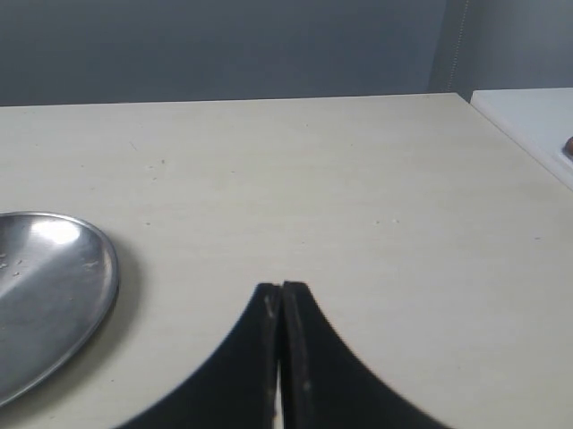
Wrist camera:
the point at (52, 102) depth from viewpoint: 0.843 m.
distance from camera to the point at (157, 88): 0.866 m.
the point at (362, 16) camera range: 0.868 m.
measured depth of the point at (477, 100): 0.665 m.
